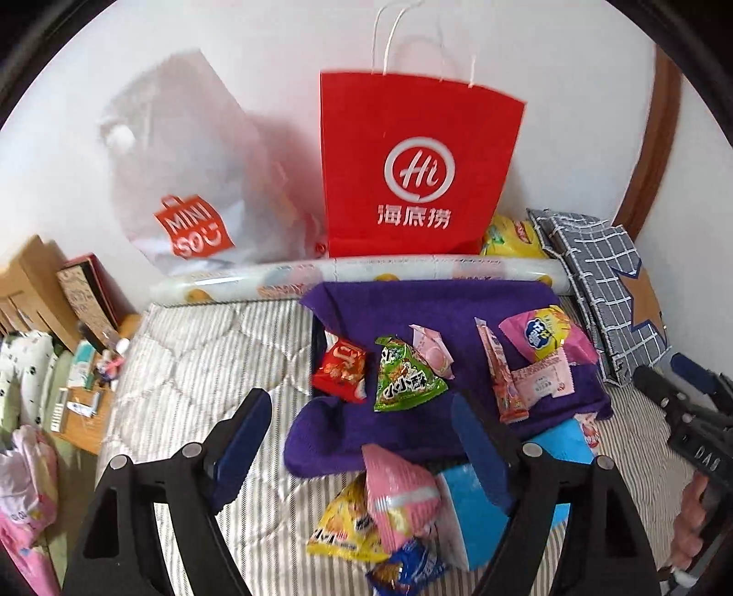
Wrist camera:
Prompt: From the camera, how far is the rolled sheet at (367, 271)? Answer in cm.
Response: 33.4 cm

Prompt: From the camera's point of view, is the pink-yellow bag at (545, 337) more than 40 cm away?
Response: No

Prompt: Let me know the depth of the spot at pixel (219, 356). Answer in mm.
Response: 302 mm

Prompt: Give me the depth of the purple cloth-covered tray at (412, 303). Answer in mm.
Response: 347 mm

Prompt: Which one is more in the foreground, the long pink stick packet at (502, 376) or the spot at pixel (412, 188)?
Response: The long pink stick packet at (502, 376)

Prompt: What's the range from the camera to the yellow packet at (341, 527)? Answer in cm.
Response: 16.7 cm

